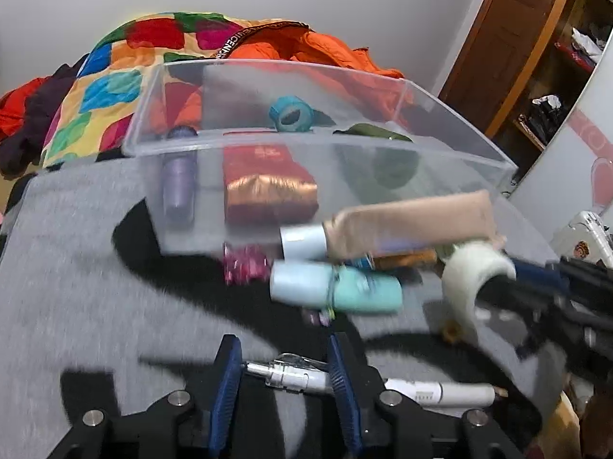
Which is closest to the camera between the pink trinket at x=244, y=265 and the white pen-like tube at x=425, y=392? The white pen-like tube.
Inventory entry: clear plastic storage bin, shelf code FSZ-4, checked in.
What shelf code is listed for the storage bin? The listed shelf code is FSZ-4.
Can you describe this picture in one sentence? A gripper reaches toward a white pen on a grey and black cloth, with small tubes, trinkets and a clear plastic bin of items behind it.
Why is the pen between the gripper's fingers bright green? The pen isn't green; it is mostly white.
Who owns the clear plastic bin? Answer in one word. Unknown
